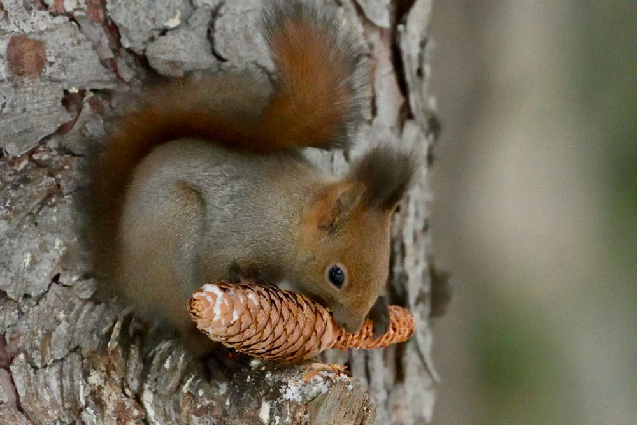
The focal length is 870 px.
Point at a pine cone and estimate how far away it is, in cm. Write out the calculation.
Location: (281, 322)
Endpoints: (190, 311), (407, 338)
Span in pixels = √((407 − 190)² + (338 − 311)²) = 219 px
Physical span ≈ 9.2 cm
Distance = focal length × physical span / span in pixels = 870 × 9.2 / 219 = 36.5 cm
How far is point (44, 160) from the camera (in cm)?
41.0
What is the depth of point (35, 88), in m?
0.406
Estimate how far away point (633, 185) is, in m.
0.528
